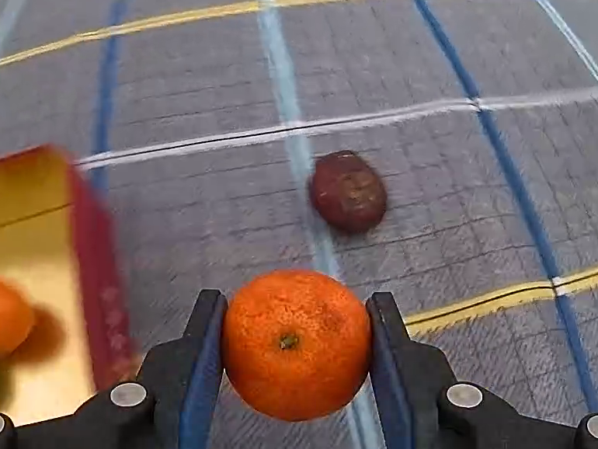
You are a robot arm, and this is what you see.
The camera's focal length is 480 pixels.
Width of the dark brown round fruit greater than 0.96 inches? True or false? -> true
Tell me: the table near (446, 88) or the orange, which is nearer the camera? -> In the depth comparison of the table and the orange, the closer one is the orange.
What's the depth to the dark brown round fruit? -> From where the picture was taken, the dark brown round fruit is about 7.7 inches away.
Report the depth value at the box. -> The distance between the lens and the box is 7.3 inches.
